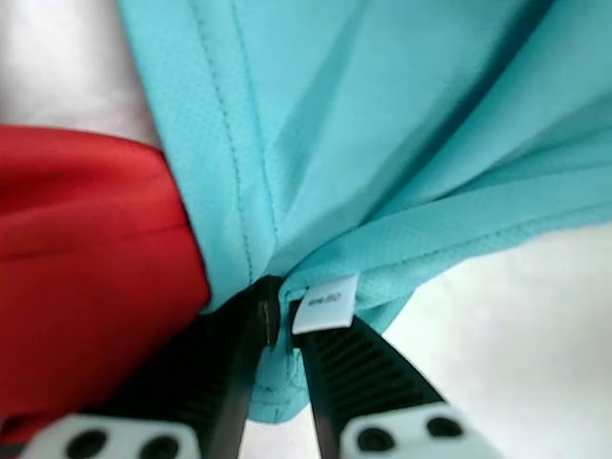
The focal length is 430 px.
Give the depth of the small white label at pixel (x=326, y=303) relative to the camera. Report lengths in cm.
11.1 cm
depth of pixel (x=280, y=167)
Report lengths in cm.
11.4 cm
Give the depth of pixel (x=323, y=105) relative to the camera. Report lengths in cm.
10.7 cm
